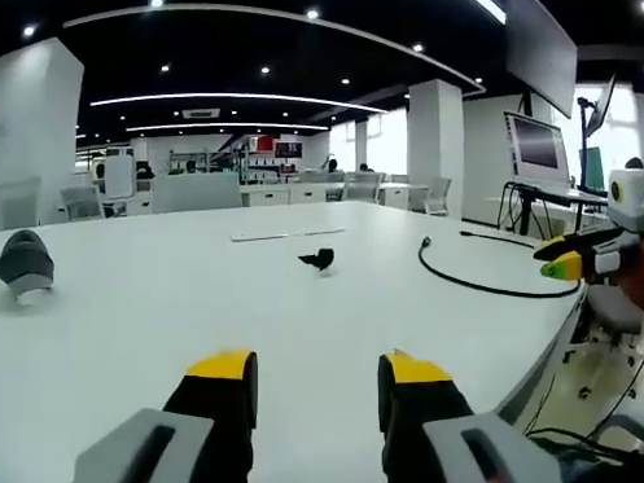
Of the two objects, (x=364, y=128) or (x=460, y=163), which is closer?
(x=460, y=163)

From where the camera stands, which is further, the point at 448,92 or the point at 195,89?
the point at 195,89

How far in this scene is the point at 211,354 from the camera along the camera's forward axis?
220 mm

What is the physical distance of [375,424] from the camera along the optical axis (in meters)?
0.15

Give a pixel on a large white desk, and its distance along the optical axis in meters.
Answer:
[139, 330], 0.236 meters

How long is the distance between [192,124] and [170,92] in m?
1.19

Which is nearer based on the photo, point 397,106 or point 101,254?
point 101,254

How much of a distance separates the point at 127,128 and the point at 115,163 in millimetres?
4417

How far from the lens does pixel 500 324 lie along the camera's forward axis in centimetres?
25.3

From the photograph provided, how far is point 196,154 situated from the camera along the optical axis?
543.4cm

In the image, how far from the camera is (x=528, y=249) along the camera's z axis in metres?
0.52

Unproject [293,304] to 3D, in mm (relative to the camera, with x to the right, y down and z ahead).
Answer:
(-34, 77, 324)

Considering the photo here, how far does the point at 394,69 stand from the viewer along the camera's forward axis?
3917 millimetres

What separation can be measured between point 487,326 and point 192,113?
6.53 meters

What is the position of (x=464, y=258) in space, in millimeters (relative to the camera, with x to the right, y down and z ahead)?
(277, 36, 483)

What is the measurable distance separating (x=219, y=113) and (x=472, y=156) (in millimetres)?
5589

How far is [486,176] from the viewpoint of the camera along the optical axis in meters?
4.60

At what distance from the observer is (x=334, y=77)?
174.40 inches
